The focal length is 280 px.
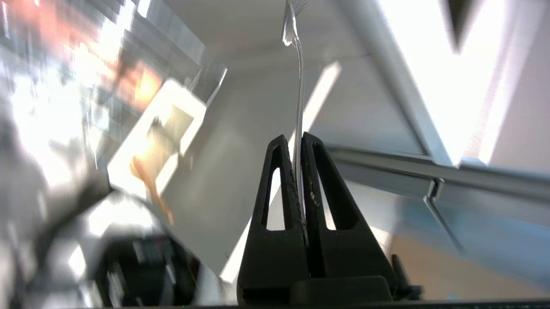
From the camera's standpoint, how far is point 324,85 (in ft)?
1.25

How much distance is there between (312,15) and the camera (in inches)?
15.36

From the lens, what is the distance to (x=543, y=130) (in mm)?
493

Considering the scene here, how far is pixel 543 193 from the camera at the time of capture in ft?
1.63

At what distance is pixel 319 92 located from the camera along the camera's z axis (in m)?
0.38

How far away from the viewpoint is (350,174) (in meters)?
0.81

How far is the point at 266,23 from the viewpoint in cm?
45.4
